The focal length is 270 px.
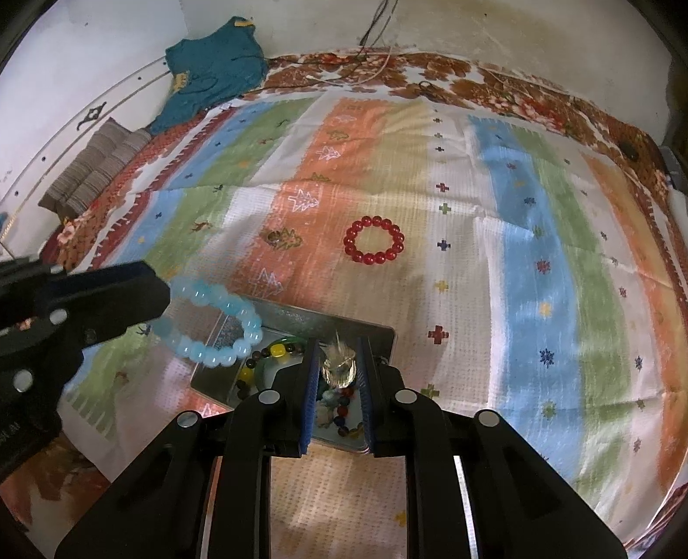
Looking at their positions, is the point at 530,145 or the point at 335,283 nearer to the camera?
the point at 335,283

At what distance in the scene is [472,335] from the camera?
235 millimetres

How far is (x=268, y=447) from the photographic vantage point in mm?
64

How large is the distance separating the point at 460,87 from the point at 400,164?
0.491 meters

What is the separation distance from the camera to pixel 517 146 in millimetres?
427

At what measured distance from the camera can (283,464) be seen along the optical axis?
18.2 centimetres

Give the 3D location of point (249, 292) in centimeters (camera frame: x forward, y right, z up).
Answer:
(28.6, -10.5, -1.4)

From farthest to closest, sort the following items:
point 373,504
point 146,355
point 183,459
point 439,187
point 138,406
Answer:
point 439,187 → point 146,355 → point 138,406 → point 373,504 → point 183,459

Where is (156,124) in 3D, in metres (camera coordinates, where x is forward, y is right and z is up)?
(0.616, -0.619, 0.519)

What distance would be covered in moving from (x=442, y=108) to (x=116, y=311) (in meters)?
0.692

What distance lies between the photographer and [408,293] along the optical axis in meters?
0.276

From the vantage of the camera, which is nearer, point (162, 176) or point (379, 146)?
point (379, 146)

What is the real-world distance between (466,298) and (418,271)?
61 millimetres

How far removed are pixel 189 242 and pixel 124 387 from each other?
8.56 inches

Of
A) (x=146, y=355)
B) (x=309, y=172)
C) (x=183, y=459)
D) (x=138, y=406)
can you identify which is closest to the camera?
(x=183, y=459)

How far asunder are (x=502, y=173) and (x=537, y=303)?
0.248 meters

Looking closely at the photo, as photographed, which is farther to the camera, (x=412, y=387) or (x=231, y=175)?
(x=231, y=175)

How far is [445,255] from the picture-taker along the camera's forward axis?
11.61 inches

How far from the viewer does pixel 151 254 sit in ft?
1.092

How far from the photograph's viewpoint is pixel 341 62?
0.695m

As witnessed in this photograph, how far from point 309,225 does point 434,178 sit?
20.1 centimetres

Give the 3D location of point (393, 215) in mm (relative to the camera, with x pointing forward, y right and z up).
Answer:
(335, 63, 82)

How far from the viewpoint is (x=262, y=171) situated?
40.9 centimetres
